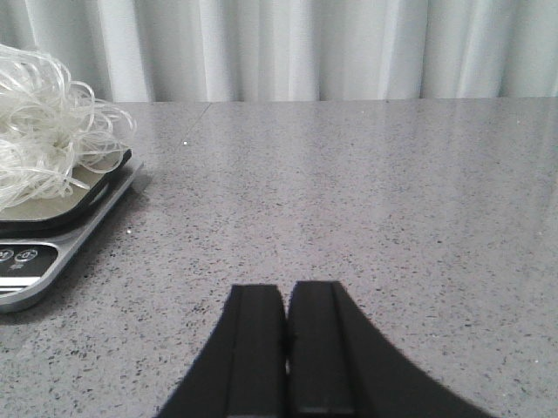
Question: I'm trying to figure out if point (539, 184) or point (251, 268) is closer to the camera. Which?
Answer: Point (251, 268).

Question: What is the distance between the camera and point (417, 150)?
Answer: The depth is 46.5 cm.

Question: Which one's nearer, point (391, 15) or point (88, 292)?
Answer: That's point (88, 292).

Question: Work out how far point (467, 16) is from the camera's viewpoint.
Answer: Roughly 63.6 cm.

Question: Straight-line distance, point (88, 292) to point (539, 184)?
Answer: Close to 37.1 cm.

